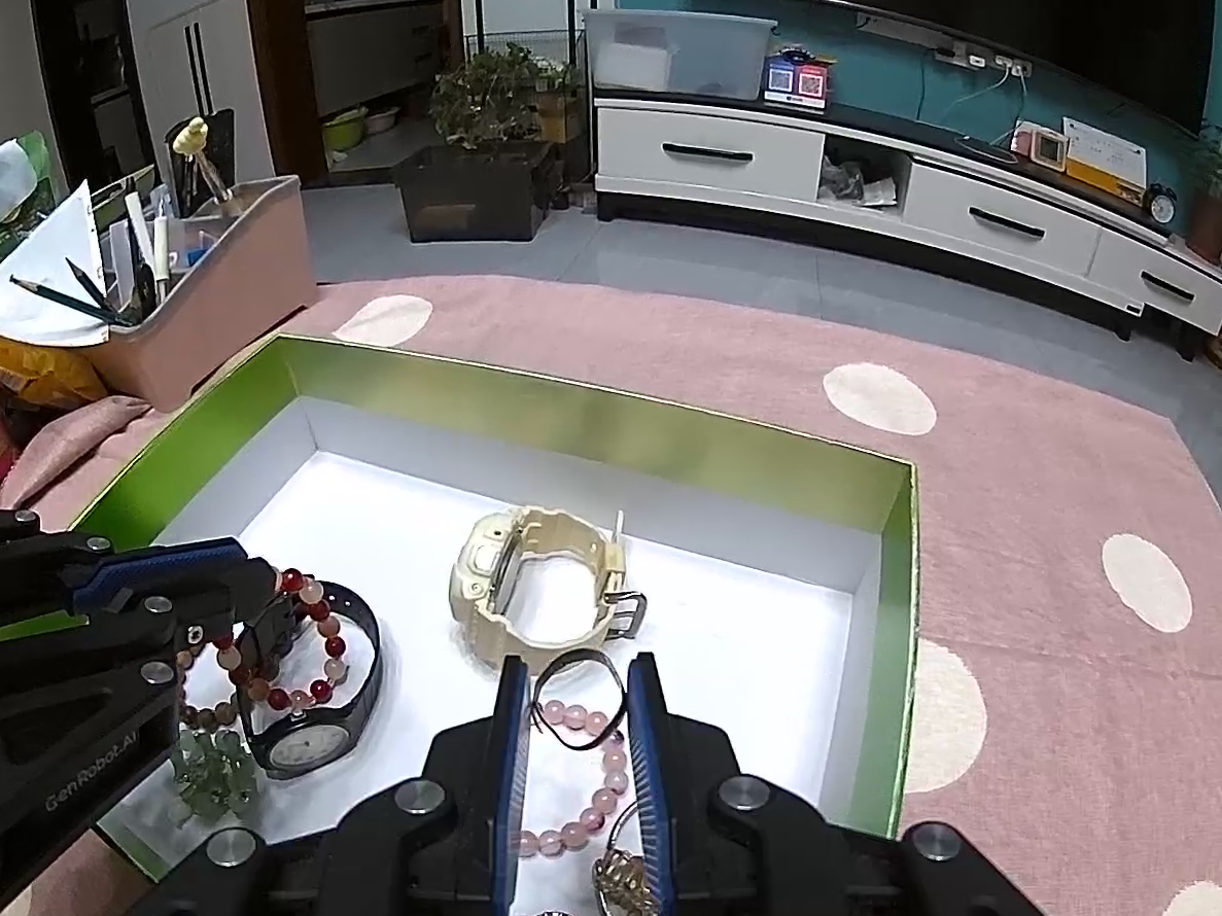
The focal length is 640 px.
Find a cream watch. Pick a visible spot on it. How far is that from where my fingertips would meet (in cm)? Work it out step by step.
Where the fingertips would meet: pixel (588, 687), depth ≈ 12.9 cm
Cream watch: pixel (497, 548), depth ≈ 21.4 cm
Forward = object depth − fingertip depth = 21.4 − 12.9 = 8.5 cm
Right of the fingertips ≈ -3.0 cm
Down from the fingertips ≈ -2.5 cm
Total distance = √(forward² + right² + down²) = √(8.5² + (-3.0)² + (-2.5)²) = 9.4 cm
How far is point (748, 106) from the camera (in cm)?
132.1
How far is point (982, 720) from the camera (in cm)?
20.1
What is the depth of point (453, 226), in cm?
160.6
